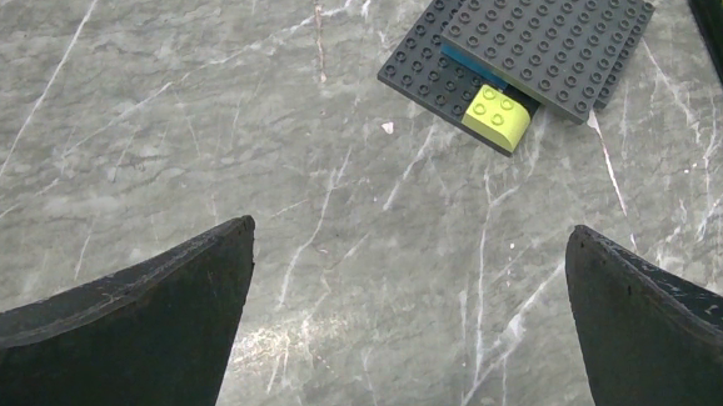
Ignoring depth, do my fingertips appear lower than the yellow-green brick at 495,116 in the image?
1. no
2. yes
2
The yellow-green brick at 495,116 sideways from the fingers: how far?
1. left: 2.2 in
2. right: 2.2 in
2
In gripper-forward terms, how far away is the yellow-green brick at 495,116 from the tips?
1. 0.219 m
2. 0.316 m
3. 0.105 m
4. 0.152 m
1
